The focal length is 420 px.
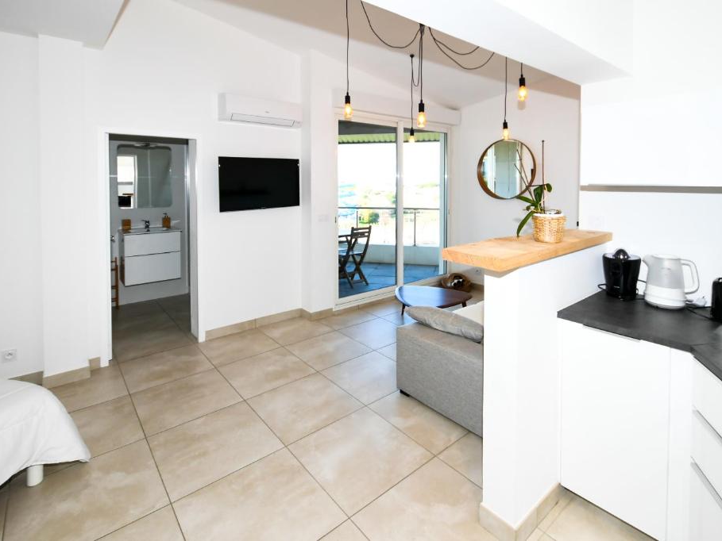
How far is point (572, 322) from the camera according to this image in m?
1.94

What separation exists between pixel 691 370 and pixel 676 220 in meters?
1.01

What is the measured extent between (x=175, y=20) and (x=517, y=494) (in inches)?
179

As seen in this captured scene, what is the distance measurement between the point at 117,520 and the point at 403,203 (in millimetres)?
4927

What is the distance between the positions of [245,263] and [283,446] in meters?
2.47

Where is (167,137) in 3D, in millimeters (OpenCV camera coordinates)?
(-1829, -1254, 3924)

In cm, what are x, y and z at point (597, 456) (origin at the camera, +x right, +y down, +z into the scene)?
(105, 83, 189)

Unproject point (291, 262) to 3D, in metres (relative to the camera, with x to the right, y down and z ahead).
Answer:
(-0.83, -0.10, 5.01)

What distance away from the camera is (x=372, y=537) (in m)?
1.88

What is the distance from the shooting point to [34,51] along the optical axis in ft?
10.3

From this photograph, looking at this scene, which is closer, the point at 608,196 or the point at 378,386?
the point at 608,196

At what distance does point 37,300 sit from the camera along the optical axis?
3.36 metres

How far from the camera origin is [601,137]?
2.19 m

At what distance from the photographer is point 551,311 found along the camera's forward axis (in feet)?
6.37

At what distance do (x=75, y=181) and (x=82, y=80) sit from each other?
802mm

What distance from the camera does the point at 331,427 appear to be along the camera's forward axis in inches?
109

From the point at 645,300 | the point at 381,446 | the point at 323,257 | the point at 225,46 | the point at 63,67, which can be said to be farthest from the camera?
the point at 323,257

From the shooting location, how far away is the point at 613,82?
2354 mm

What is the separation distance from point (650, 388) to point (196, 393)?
2938 millimetres

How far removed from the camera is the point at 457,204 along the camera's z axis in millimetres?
6474

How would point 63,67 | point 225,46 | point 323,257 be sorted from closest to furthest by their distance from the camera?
point 63,67 < point 225,46 < point 323,257

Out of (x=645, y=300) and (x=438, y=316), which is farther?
(x=438, y=316)

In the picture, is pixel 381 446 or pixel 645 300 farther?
pixel 381 446
